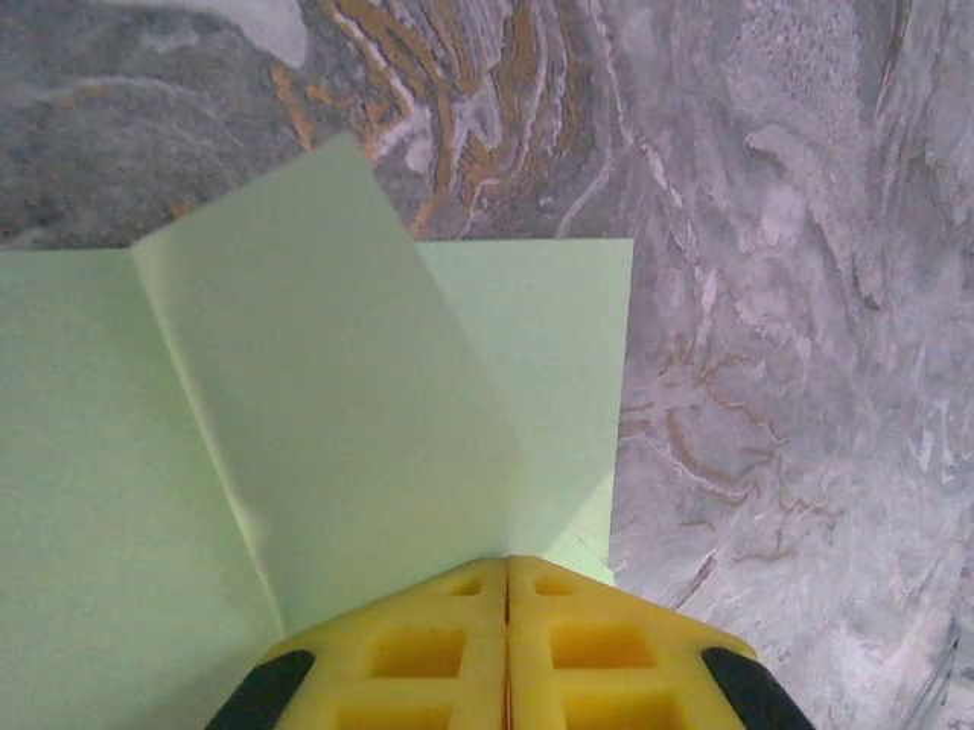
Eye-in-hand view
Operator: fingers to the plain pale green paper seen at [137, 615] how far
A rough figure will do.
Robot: 5 centimeters.
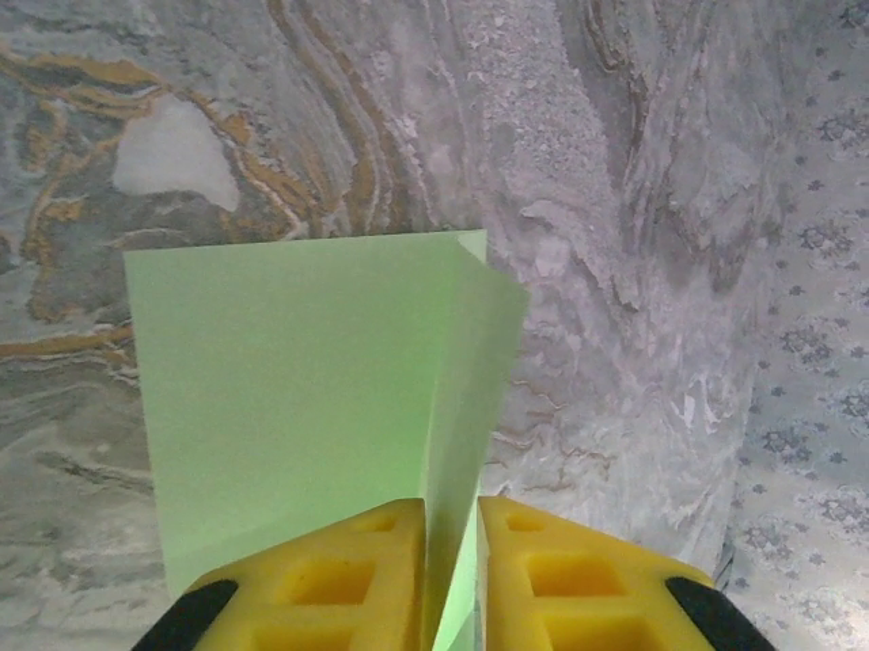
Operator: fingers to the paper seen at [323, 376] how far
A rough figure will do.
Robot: 5 centimeters.
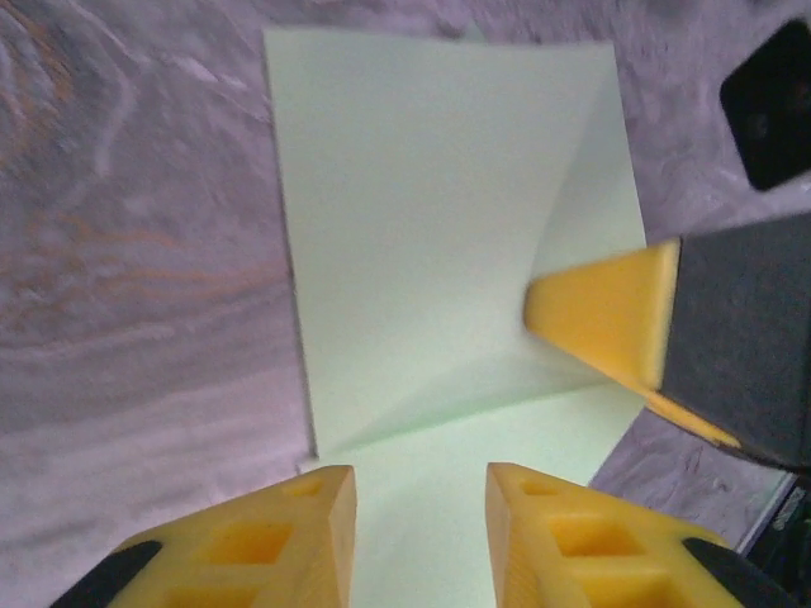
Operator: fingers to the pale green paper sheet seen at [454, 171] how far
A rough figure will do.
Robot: 9 centimeters.
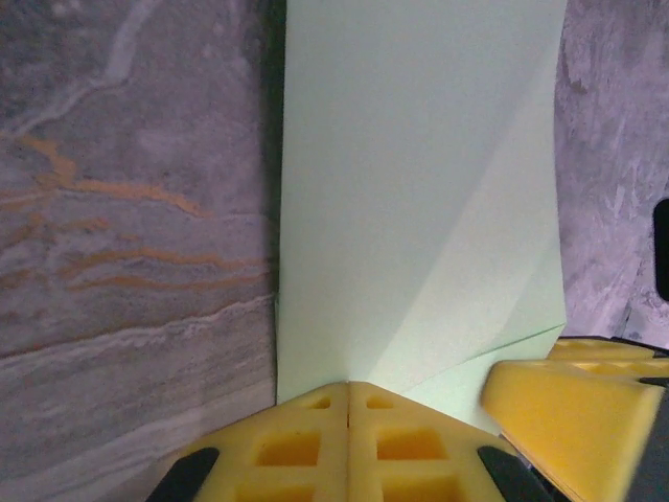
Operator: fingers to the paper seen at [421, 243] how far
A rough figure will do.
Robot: 4 centimeters.
